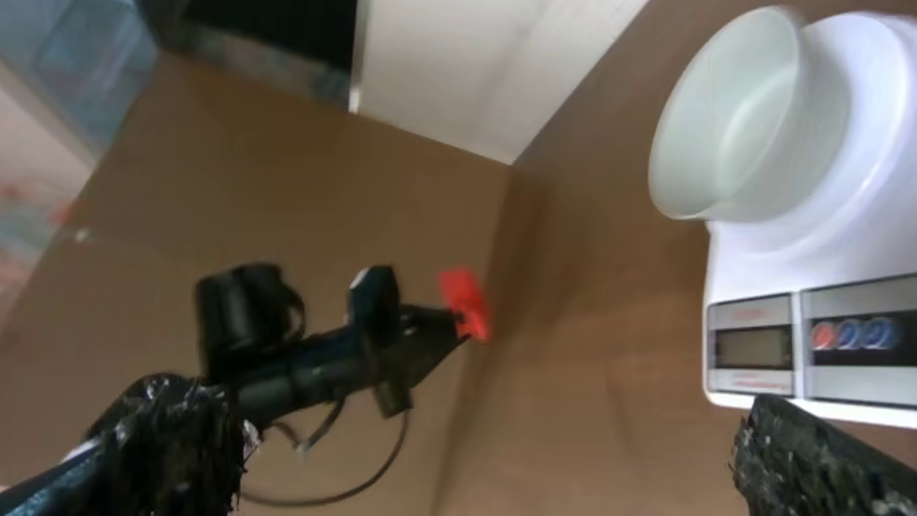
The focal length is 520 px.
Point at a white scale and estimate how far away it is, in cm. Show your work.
Pixel: (847, 314)
Endpoints: (852, 13), (852, 420)
Span in pixels = 420 − 13 = 407 px
True span ≈ 20.6 cm
Distance = focal length × true span ÷ span in pixels = 520 × 20.6 ÷ 407 = 26.3 cm
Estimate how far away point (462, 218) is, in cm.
109.8
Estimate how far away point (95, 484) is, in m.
0.061
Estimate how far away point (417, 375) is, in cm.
42.9
